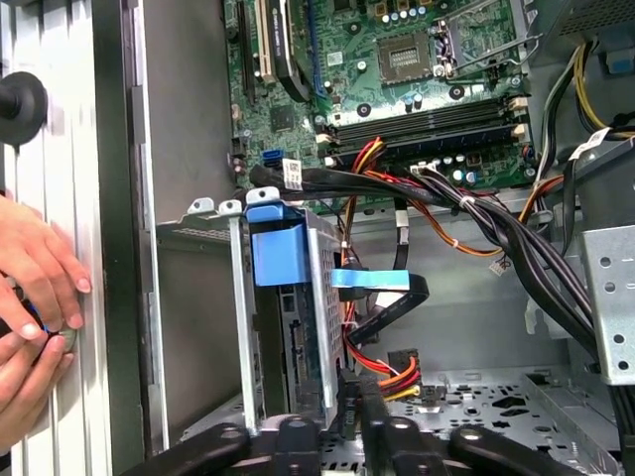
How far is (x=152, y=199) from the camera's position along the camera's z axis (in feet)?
0.65

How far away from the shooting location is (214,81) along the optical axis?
337 millimetres

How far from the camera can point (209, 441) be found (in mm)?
97

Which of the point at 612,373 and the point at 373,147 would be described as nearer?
the point at 612,373

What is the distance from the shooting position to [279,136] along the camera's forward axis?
344 millimetres

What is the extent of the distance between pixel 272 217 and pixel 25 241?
32.4 cm

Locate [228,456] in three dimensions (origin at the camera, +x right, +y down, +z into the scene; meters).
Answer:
(-0.021, 0.052, 0.095)

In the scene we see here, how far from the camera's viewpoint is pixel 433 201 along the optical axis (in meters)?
0.26

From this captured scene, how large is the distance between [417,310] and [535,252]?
0.13 metres

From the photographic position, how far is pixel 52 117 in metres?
0.43

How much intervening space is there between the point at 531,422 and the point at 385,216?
0.18 meters

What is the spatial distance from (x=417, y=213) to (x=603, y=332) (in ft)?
0.61

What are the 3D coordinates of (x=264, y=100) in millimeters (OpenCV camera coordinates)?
(-46, -126, 350)

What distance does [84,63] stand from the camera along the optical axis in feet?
1.40

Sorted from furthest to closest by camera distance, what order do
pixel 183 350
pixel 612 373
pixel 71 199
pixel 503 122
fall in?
pixel 71 199, pixel 503 122, pixel 183 350, pixel 612 373

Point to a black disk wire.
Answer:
(392, 308)

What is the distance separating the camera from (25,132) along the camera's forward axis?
431 millimetres

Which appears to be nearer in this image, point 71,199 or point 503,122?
point 503,122
